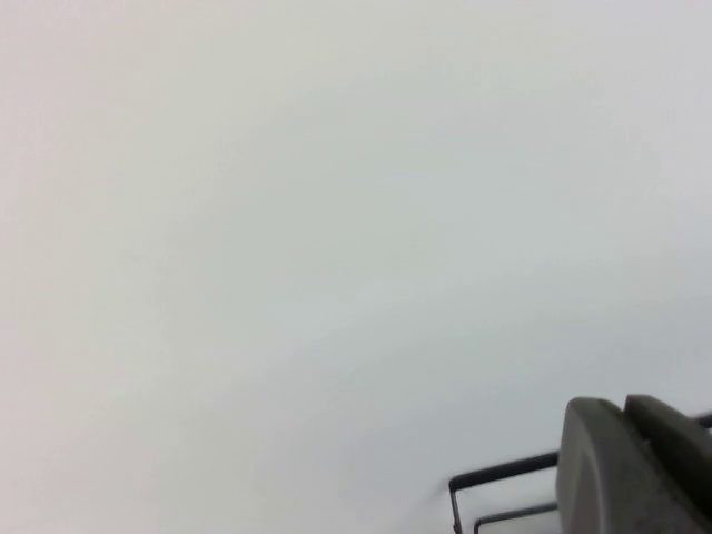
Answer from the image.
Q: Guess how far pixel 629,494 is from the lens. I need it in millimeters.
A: 80 millimeters
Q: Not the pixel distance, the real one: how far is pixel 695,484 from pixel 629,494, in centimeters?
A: 1.3 centimeters
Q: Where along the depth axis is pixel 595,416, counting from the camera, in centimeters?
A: 10.2 centimeters
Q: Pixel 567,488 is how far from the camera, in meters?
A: 0.109 meters
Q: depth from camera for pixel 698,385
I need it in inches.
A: 17.6 inches
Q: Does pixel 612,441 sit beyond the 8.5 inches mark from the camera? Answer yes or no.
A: no
